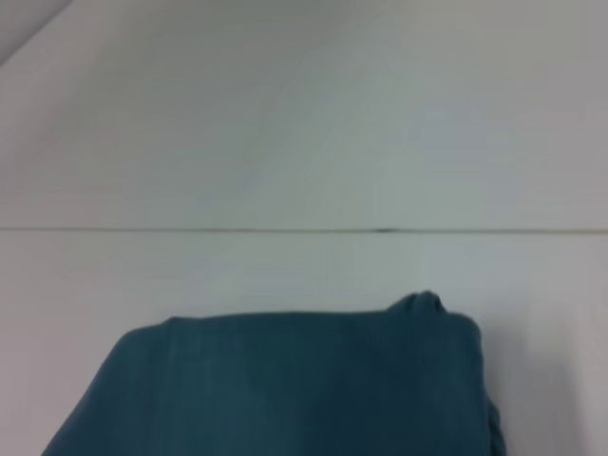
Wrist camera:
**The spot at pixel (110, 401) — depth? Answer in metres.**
0.306

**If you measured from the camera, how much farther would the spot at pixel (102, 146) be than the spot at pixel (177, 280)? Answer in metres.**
0.183

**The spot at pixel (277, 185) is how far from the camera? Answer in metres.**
0.442

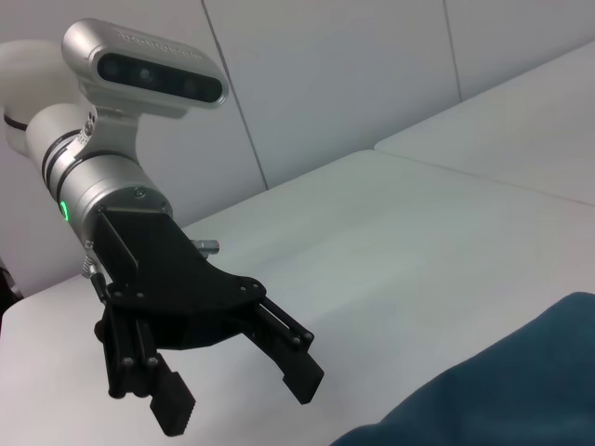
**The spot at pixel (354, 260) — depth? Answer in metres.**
0.589

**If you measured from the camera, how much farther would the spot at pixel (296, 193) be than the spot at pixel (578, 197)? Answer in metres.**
0.262

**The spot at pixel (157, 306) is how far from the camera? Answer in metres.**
0.278

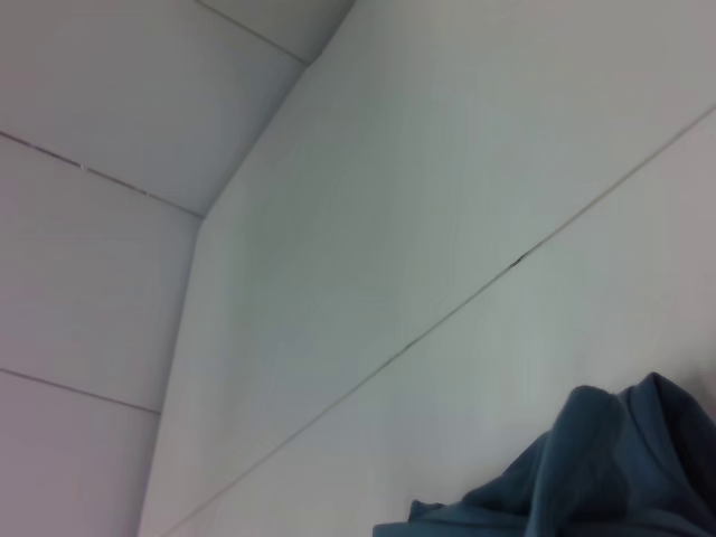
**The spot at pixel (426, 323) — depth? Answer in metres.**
0.472

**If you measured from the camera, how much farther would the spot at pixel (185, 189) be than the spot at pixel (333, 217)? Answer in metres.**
0.477

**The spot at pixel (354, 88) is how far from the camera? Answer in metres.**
0.769

